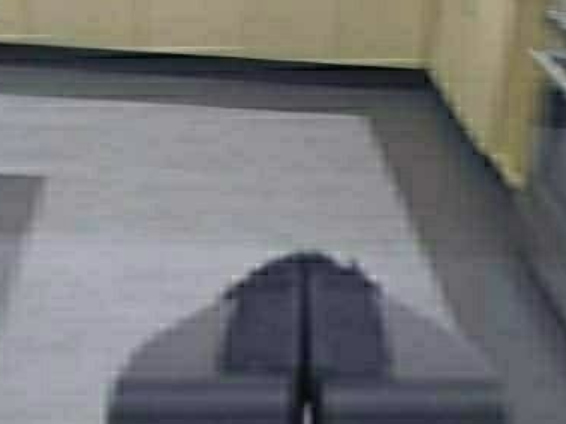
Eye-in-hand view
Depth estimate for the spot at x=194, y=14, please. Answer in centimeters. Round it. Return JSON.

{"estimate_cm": 354}

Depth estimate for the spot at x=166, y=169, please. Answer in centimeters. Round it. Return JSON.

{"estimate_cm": 295}

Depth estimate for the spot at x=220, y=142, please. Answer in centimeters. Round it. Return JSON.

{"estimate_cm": 316}

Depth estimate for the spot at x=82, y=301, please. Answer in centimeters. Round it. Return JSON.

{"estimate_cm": 229}

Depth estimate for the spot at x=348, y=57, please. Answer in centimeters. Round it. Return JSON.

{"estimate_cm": 365}

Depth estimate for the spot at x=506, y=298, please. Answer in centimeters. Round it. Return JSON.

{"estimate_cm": 242}

